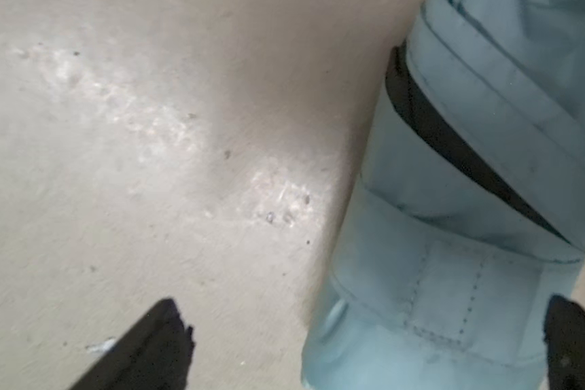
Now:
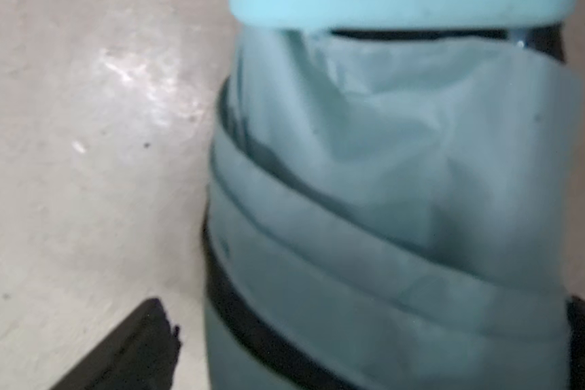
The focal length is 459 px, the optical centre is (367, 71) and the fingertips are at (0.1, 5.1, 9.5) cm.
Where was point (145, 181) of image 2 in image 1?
[75, 84]
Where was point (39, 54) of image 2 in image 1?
out of view
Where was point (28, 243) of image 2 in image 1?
out of view
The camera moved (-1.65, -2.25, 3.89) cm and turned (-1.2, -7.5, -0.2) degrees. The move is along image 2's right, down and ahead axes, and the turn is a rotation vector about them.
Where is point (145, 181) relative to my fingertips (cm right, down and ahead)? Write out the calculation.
Same point in image 1: (75, 84)
Lens distortion: small
Corrected for the turn = (75, 84) rotated by (1.2, 7.5, 0.2) degrees = (153, 73)
Parallax in y = 73 - 181 = -108 px
Pixels from centre = 73 - 71 = 2 px
Depth = (focal length · move down - pixels from centre · move ahead) / parallax = (459 · (-2.25) - 2 · 3.89) / (-108) = (-1032.75 - 7.78) / (-108) = -1040.53 / (-108) = 9.6 cm
Right of the camera = (x - centre x) · depth / focal length = (145 - 367) · 9.6 / 459 = -4.6 cm
Down from the camera = (y - centre y) · depth / focal length = (181 - 71) · 9.6 / 459 = 2.3 cm
Offset = (right, down, depth) - fingertips = (-4.6, 2.3, 9.6) - (0.1, 5.1, 9.5) = (-4.7, -2.8, 0.1) cm
If I closed now, would that point be between the fingertips? no
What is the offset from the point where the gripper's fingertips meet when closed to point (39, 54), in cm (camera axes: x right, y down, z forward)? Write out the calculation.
Same point in image 1: out of view, so can't triangulate
Depth ≈ 9.5 cm
Right of the camera = (x - centre x) · depth / focal length = (39 - 367) · 9.5 / 459 = -6.8 cm
Down from the camera = (y - centre y) · depth / focal length = (54 - 71) · 9.5 / 459 = -0.4 cm
Offset = (right, down, depth) - fingertips = (-6.8, -0.4, 9.5) - (0.1, 5.1, 9.5) = (-6.9, -5.5, 0.0) cm
If I closed now, would that point be between the fingertips? no
